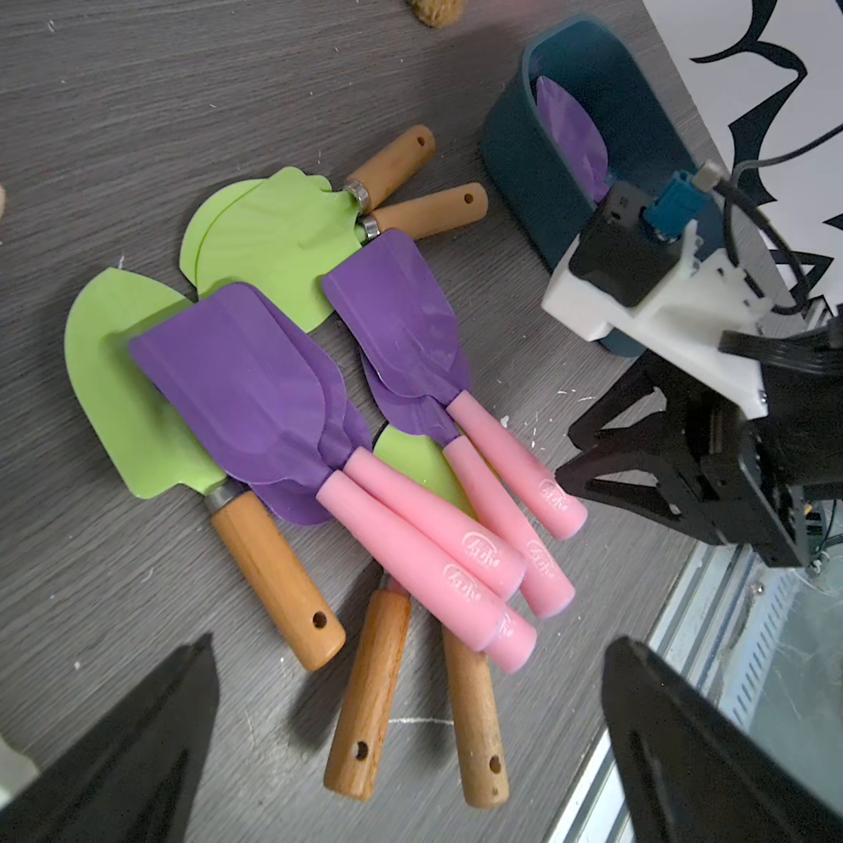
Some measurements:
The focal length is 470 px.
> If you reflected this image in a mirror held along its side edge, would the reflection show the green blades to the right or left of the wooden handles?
right
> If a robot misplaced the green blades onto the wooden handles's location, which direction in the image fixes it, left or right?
left
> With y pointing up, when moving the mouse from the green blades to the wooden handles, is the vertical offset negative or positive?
negative
